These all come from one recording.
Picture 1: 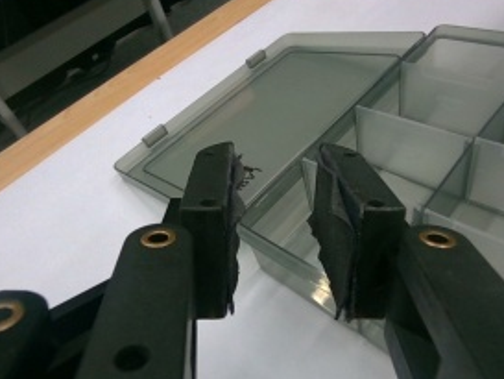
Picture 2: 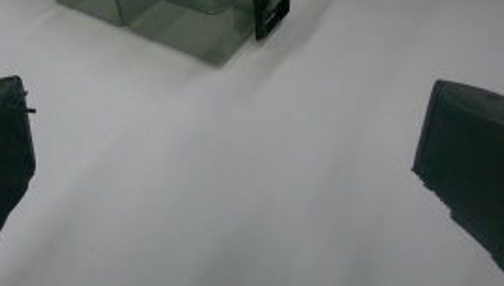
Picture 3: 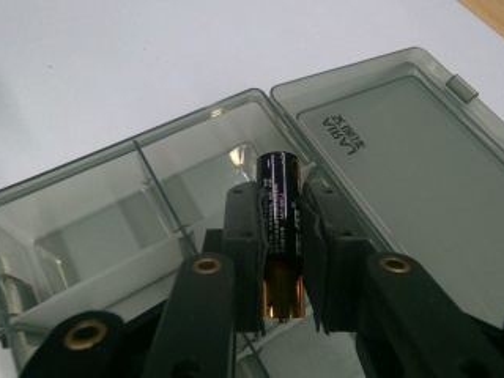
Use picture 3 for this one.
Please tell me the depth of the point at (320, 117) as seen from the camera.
Somewhere near 0.209 metres.
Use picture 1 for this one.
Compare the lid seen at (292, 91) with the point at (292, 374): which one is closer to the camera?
The point at (292, 374).
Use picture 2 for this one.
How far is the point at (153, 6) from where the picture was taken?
I'd say 0.185 metres.
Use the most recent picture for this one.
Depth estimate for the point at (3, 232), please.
The point at (3, 232) sits about 0.139 metres away.
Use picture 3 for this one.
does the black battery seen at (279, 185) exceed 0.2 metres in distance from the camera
no
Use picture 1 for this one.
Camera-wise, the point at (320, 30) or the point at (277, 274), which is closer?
That would be the point at (277, 274).
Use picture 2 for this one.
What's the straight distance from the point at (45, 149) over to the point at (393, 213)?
roughly 0.138 metres
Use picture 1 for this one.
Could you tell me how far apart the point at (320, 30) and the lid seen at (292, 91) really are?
Around 0.101 metres.
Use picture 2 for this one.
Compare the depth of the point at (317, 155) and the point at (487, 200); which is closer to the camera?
I'd say the point at (487, 200).
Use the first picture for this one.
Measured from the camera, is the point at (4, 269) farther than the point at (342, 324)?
yes
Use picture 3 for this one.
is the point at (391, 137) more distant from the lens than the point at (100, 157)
yes
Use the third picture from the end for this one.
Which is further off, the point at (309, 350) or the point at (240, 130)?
the point at (240, 130)
